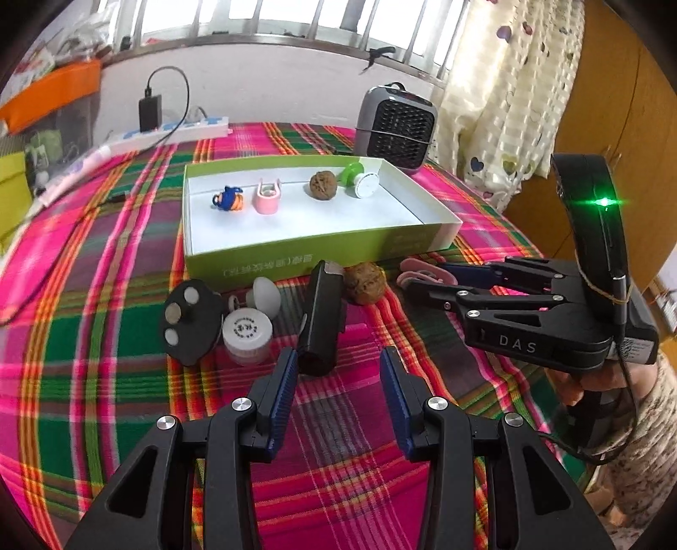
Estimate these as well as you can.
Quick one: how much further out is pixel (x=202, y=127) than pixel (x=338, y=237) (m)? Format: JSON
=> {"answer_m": 0.168}
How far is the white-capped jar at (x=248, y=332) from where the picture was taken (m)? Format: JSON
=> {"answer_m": 0.126}
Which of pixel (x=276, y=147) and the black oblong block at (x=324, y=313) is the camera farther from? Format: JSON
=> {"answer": "pixel (x=276, y=147)"}
